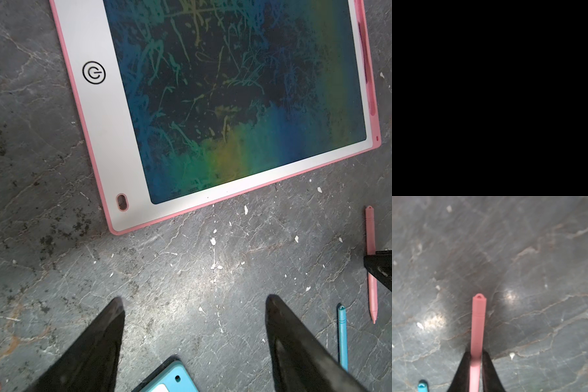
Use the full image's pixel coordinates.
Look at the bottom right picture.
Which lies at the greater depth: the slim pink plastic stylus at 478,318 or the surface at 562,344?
the surface at 562,344

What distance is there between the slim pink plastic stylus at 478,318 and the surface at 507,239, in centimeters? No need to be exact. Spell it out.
five centimetres

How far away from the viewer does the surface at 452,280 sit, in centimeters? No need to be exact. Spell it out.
seven centimetres

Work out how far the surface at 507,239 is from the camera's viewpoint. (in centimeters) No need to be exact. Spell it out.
six centimetres

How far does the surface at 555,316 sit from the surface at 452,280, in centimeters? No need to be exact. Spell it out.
eight centimetres

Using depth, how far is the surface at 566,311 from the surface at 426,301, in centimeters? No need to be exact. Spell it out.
ten centimetres

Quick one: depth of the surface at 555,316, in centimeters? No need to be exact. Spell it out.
nine centimetres

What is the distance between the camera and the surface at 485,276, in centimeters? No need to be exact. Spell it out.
seven centimetres

